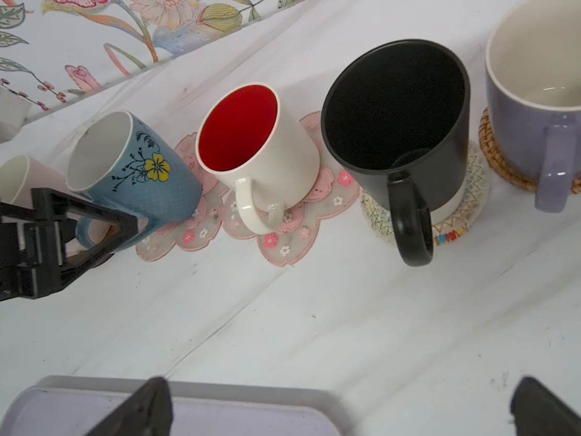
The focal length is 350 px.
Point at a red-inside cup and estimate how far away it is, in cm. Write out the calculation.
Position in the image: (239, 125)
Endpoints: (204, 164), (272, 90)
Apparent span = √((272 − 204)² + (164 − 90)²) = 100 px
Real span ≈ 8.3 cm
Depth = focal length × real span ÷ apparent span = 350 × 8.3 ÷ 100 = 29.1 cm
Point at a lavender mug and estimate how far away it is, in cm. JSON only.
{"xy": [579, 47], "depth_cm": 23.0}
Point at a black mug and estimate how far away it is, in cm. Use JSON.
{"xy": [393, 118], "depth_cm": 26.2}
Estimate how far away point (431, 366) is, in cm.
23.5
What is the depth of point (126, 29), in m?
0.563
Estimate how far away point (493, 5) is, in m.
0.341
